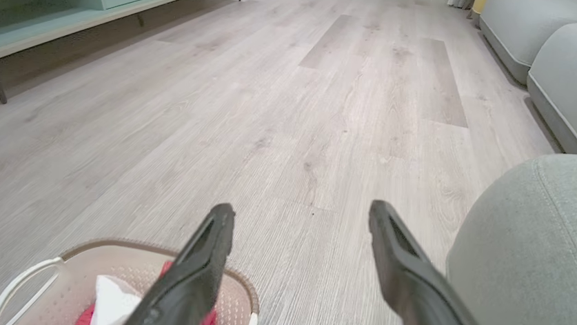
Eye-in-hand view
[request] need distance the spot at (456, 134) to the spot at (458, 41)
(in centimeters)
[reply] approximately 144.0 cm
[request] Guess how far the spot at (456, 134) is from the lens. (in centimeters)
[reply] approximately 120.9 cm
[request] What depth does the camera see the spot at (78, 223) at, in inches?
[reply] approximately 29.7 in
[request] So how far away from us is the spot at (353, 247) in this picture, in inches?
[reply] approximately 29.5 in
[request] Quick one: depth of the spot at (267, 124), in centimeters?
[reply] approximately 117.0 cm
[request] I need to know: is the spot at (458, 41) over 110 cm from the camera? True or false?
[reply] true
